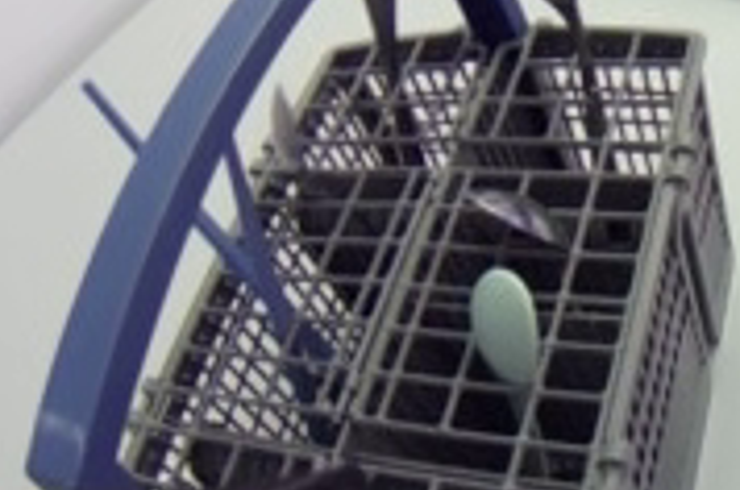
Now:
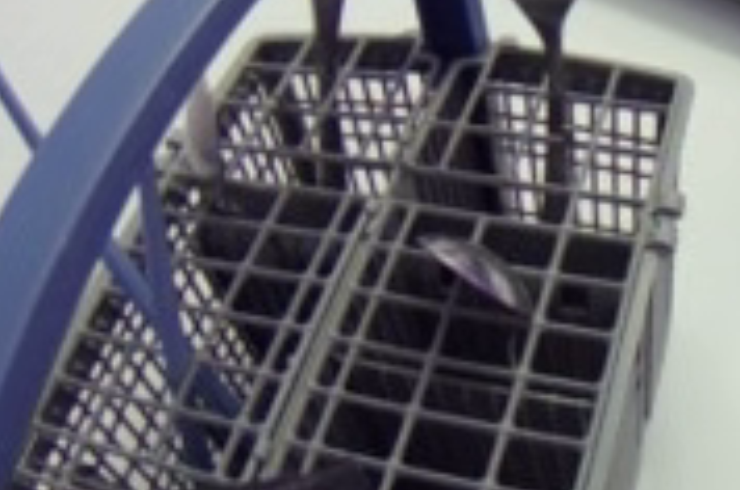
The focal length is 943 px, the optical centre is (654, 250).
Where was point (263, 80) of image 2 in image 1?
[341, 85]
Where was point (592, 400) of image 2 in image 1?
[621, 313]
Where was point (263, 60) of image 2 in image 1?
[340, 67]
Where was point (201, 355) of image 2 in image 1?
[302, 313]
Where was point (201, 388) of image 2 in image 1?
[303, 339]
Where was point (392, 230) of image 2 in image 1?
[453, 193]
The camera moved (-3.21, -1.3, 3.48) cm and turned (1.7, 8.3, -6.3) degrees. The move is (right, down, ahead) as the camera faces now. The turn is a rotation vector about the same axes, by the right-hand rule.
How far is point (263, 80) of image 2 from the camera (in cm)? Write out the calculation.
Same point in image 1: (341, 85)
Lens distortion: too large to triangulate
Estimated depth ≈ 28.0 cm
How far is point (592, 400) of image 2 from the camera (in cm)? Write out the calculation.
Same point in image 1: (621, 313)
Lens distortion: small
With the camera's turn undone = (621, 313) rotated by (-1.7, -8.3, 6.3) degrees = (474, 331)
Disparity in x = 474 − 592 = -118 px
Pixels from centre = 474 − 654 = -180 px
Depth = (focal length × move right − pixels from centre × move ahead) ÷ disparity = (943 × (-3.21) − (-180) × 3.48) ÷ (-118) = (-3027.03 − (-626.4)) ÷ (-118) = -2400.63 ÷ (-118) = 20.3 cm
